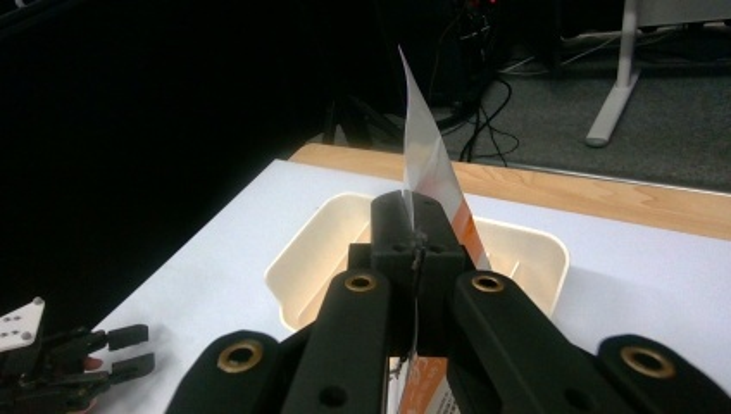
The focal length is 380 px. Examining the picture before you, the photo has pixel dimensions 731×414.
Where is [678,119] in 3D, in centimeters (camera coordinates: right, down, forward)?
(114.5, -32.1, 135.1)

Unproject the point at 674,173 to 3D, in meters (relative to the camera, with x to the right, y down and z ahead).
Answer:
(1.000, -0.111, 1.193)

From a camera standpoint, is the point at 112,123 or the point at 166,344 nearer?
the point at 166,344

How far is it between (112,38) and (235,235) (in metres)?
0.59

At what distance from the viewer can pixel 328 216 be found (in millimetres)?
395

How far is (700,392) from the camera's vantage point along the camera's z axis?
49 millimetres

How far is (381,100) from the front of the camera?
1.62 metres

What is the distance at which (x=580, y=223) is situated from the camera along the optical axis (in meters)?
0.38

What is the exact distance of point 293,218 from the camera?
1.793 ft

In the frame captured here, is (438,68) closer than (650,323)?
No

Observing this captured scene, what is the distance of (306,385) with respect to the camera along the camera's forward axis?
50 millimetres

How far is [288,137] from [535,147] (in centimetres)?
97.2

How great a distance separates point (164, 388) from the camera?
40.4 cm

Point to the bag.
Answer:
(431,168)

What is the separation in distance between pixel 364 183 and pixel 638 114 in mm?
1424

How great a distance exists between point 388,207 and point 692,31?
230.3 cm

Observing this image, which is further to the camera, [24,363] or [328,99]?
[328,99]

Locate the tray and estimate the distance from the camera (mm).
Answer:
[323, 250], 391 mm

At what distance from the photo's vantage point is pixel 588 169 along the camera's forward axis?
1.32 metres
